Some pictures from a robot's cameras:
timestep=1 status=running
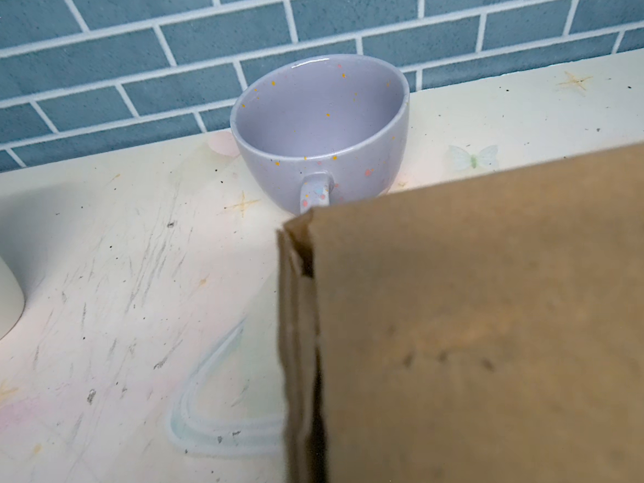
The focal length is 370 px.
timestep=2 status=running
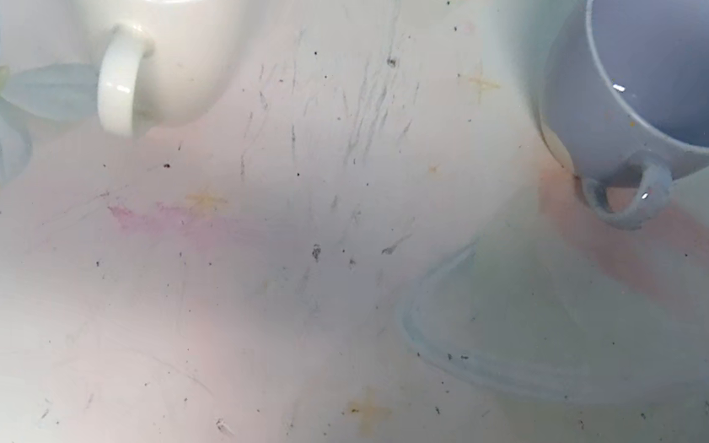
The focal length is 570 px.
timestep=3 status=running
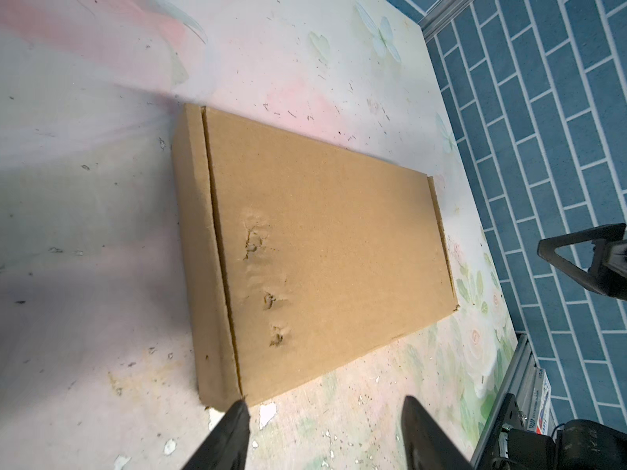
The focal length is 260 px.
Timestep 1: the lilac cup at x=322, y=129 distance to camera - 31 cm
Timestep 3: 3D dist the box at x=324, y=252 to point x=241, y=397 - 10 cm
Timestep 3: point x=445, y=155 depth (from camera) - 55 cm
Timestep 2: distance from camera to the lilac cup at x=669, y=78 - 39 cm
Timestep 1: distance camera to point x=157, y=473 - 20 cm
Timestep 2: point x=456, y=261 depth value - 34 cm
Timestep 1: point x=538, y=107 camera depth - 33 cm
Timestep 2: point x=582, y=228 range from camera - 37 cm
